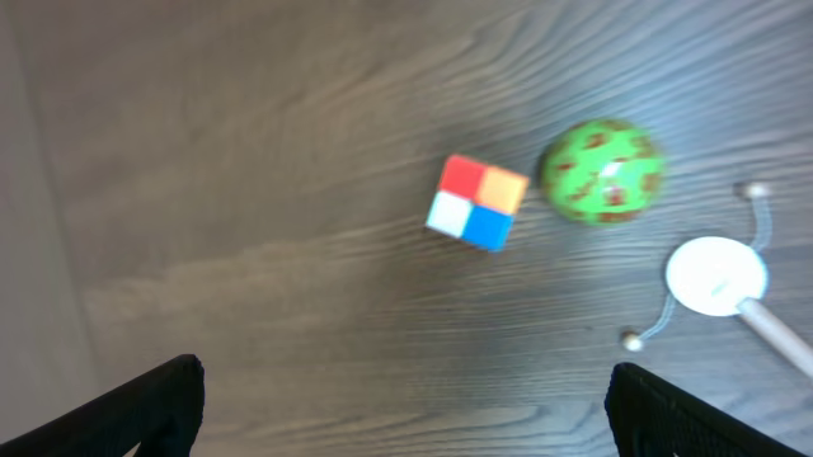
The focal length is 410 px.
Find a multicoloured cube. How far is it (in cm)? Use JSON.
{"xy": [480, 189], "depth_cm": 25.9}
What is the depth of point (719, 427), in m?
0.064
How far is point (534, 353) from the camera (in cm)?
30.9
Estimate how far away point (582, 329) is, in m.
0.297
